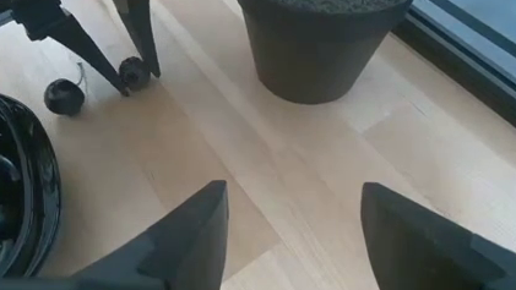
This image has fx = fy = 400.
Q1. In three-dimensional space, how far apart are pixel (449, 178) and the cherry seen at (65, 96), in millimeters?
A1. ~274 millimeters

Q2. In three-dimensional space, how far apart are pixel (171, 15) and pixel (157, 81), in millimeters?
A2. ~81 millimeters

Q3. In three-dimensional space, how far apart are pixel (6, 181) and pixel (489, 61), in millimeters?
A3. ~356 millimeters

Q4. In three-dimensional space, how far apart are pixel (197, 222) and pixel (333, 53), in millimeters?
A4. ~186 millimeters

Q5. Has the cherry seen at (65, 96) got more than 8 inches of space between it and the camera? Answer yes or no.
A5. Yes

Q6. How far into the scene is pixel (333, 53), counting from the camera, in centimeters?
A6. ~24.3 centimeters

